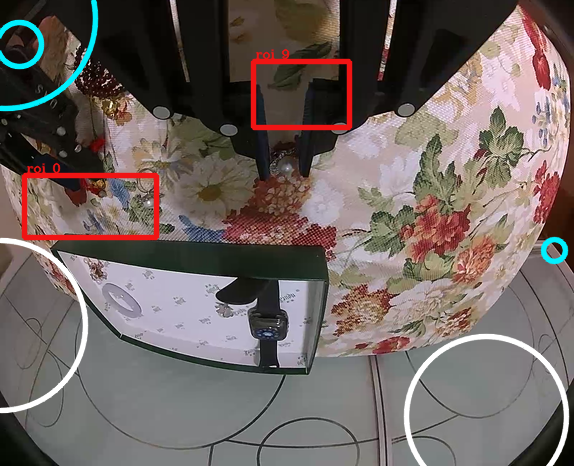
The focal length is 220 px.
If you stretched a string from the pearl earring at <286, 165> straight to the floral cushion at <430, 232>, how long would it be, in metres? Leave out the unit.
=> 0.128
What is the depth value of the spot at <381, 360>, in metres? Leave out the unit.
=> 0.313
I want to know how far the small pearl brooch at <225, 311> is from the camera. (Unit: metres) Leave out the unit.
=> 0.221
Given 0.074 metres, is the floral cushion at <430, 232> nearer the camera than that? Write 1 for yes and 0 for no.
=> 0
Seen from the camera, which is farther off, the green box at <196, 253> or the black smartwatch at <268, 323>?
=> black smartwatch
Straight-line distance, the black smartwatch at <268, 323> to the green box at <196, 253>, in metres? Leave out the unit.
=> 0.101
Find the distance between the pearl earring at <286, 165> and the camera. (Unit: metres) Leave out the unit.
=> 0.131
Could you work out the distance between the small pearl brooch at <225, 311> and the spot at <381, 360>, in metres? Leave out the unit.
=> 0.297
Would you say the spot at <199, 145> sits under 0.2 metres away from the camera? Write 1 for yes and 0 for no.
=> 1
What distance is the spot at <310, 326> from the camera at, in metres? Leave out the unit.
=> 0.228
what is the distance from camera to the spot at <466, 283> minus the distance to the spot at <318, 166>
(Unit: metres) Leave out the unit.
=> 0.059
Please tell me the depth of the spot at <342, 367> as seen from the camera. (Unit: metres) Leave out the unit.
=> 0.310
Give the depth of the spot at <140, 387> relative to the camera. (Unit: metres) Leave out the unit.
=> 0.241
